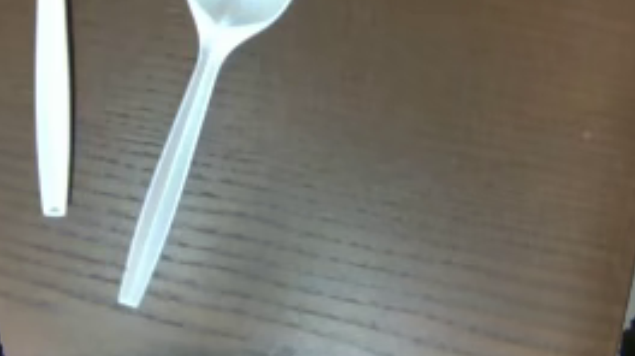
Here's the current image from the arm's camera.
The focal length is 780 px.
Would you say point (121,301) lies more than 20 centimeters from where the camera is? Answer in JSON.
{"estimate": true}
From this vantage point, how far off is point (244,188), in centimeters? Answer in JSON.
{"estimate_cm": 28.1}
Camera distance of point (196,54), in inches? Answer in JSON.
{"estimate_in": 10.4}
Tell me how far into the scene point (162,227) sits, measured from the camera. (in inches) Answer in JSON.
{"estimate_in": 11.2}
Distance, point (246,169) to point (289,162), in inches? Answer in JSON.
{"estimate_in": 0.6}
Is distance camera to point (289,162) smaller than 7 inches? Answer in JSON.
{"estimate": false}
